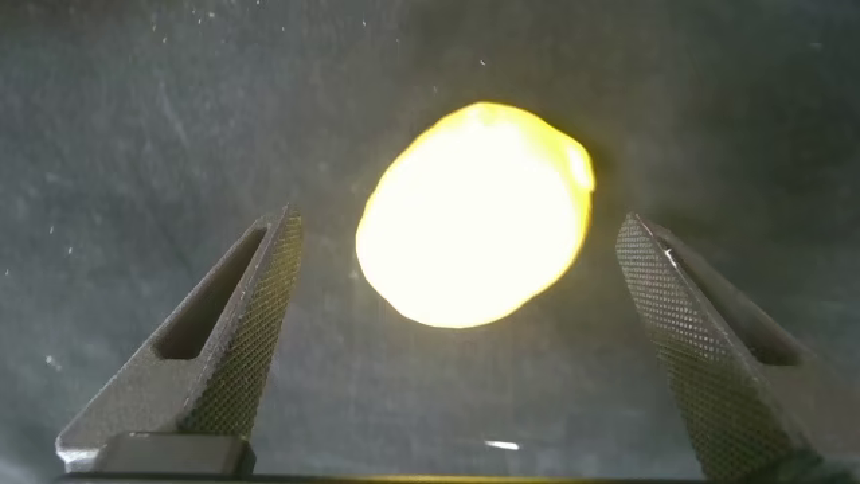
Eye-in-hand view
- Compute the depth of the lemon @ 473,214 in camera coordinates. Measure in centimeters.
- The depth is 12.7 cm.
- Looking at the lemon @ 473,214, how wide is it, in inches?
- The lemon @ 473,214: about 2.9 in.
